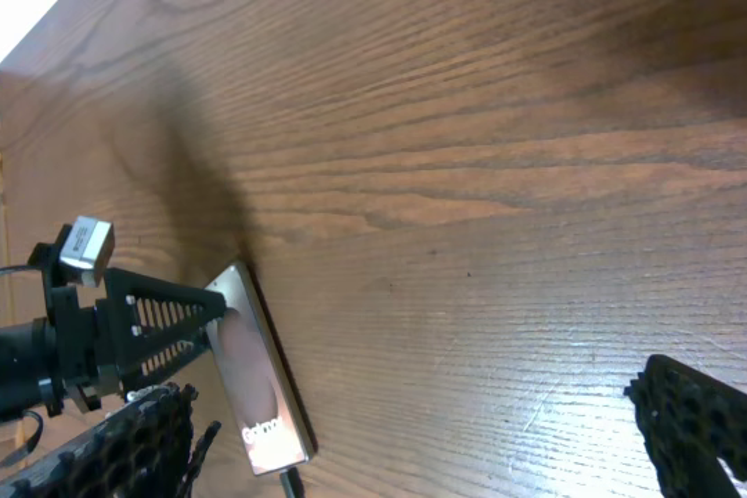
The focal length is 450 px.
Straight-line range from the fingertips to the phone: 28.0 centimeters.
